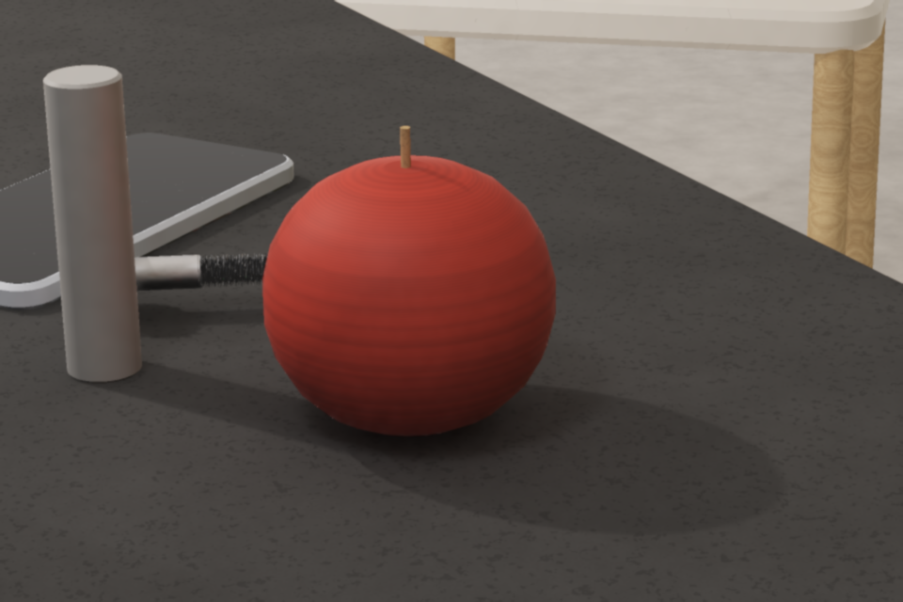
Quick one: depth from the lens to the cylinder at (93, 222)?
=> That's 24 inches.
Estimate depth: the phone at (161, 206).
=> That's 29 inches.
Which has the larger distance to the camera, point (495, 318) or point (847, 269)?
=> I'd go with point (847, 269).
